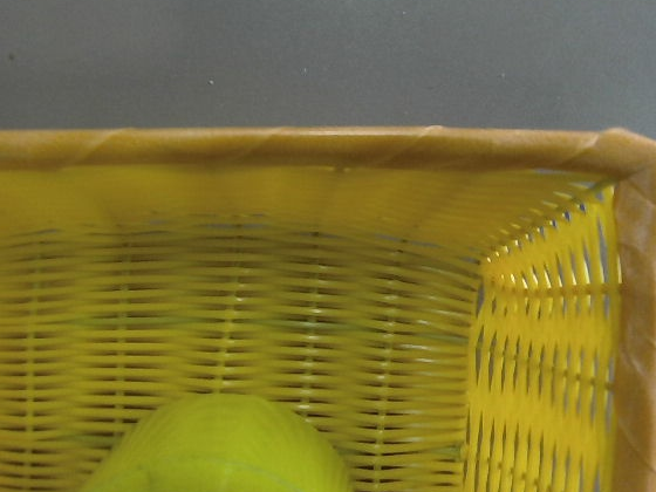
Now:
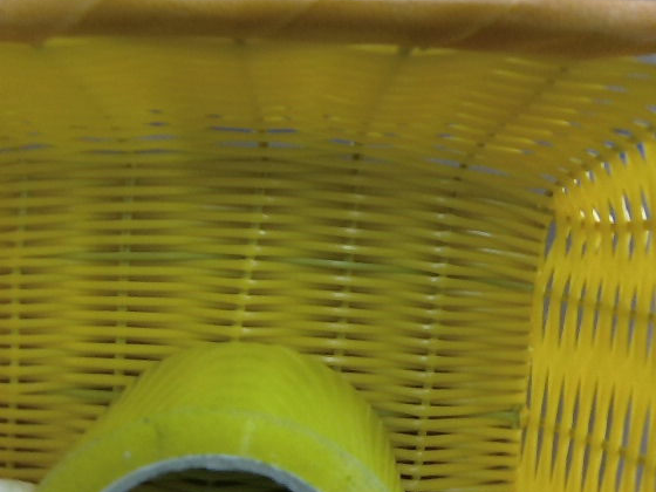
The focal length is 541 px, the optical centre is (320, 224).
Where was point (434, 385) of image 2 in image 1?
[386, 426]
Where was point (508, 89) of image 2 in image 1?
[427, 191]
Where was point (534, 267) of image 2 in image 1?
[468, 323]
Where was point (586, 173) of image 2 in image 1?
[503, 247]
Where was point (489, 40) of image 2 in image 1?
[403, 162]
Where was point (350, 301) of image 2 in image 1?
[314, 356]
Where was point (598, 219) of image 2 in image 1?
[514, 285]
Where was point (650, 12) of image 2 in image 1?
[525, 141]
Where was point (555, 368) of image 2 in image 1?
[487, 410]
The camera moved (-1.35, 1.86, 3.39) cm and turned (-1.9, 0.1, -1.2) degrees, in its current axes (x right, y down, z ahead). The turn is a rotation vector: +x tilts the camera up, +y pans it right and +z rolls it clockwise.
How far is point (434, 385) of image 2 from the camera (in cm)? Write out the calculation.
Match in image 1: (386, 426)
Lens distortion: small
Without the rotation = (386, 426) rotated by (1.9, -0.1, 1.2) degrees = (380, 407)
Parallax in x = 380 - 434 = -54 px
Pixels from centre = 380 - 320 = 60 px
Depth = (focal length * move right - pixels from centre * move ahead) / parallax = (541 * (-1.35) - 60 * 3.39) / (-54) = (-730.35 - 203.4) / (-54) = -933.75 / (-54) = 17.3 cm
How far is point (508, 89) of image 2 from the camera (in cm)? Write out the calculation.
Match in image 1: (427, 191)
Lens distortion: small
Without the rotation = (427, 191) rotated by (1.9, -0.1, 1.2) degrees = (427, 175)
Parallax in y = 175 - 89 = 86 px
Pixels from centre = 175 - 224 = -49 px
Depth = (focal length * move down - pixels from centre * move ahead) / parallax = (541 * 1.86 - (-49) * 3.39) / 86 = (1006.26 - (-166.11)) / 86 = 1172.37 / 86 = 13.6 cm
